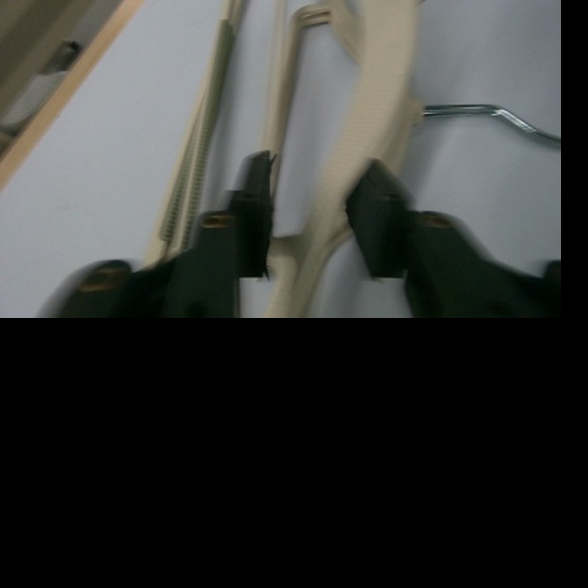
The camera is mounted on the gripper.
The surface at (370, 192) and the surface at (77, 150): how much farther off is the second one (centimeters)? 15.6
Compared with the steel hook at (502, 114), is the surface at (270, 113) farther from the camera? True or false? true
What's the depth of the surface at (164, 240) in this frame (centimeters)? 15.2
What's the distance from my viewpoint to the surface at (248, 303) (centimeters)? 12.5
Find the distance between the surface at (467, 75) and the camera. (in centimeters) 13.3
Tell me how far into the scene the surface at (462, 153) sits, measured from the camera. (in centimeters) 12.2
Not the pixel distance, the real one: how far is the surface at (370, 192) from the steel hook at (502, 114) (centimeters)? 8.6
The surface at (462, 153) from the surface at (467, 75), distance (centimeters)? 4.0
